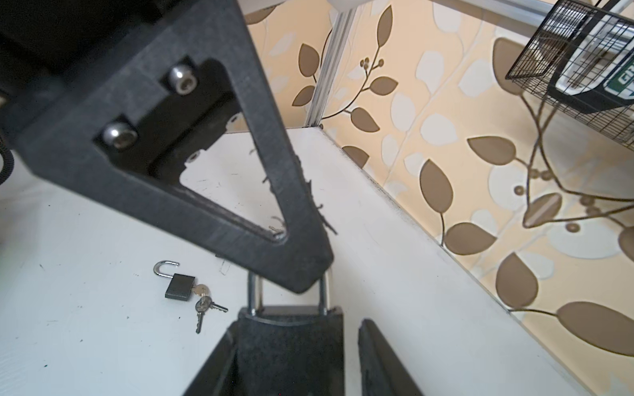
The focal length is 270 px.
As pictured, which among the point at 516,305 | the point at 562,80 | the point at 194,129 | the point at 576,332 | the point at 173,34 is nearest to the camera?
the point at 173,34

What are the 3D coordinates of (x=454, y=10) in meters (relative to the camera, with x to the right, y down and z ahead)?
(0.272, -0.353, 0.532)

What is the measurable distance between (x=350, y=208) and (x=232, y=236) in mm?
547

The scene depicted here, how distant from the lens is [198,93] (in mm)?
75

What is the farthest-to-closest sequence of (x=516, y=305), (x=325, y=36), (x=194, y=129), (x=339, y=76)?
(x=339, y=76) > (x=325, y=36) > (x=516, y=305) > (x=194, y=129)

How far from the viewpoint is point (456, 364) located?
42.7 cm

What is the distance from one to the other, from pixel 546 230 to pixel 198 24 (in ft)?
2.031

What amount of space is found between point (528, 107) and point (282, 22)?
0.546 m

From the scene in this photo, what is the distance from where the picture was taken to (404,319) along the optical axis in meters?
0.453

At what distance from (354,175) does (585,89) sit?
45.5 cm

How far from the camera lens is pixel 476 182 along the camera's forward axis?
56.5cm

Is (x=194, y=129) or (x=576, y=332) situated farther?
(x=576, y=332)

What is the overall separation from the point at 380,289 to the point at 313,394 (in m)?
0.428

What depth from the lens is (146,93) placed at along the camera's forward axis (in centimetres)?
6.4

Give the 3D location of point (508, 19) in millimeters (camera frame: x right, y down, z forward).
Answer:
(335, -295, 473)

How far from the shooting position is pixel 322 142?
795 mm

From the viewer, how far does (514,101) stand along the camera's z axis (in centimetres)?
49.2

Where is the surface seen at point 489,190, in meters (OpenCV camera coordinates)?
(0.339, -0.017, 0.551)

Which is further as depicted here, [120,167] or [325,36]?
[325,36]

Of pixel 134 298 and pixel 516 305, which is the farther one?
pixel 516 305

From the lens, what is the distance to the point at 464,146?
571 millimetres

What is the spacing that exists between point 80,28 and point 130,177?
33 mm

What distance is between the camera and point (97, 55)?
0.061 meters
